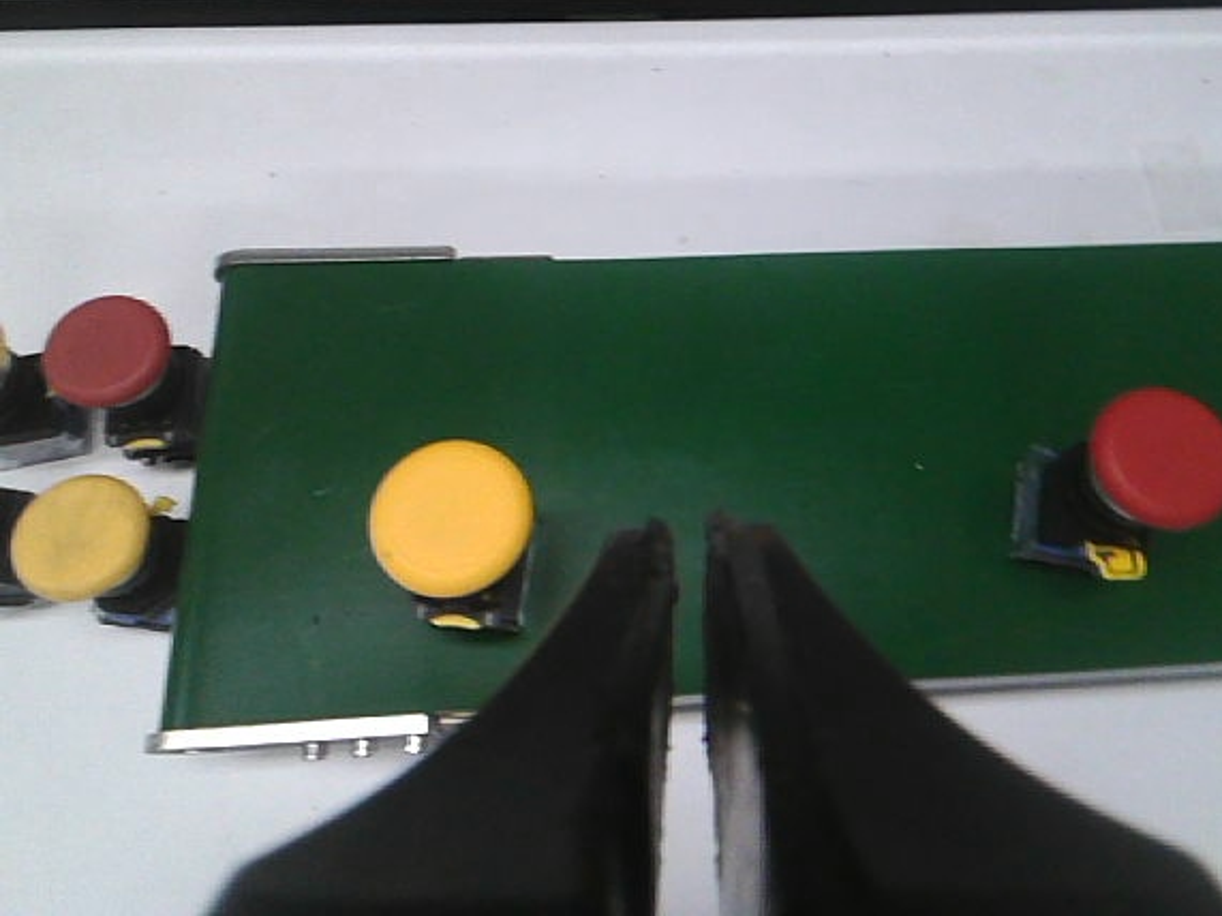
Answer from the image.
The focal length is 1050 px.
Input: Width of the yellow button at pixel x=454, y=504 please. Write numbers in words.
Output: four centimetres
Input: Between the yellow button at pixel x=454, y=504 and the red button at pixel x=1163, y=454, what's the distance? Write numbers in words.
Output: twenty centimetres
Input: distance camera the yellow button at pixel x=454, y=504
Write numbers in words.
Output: twenty-nine centimetres
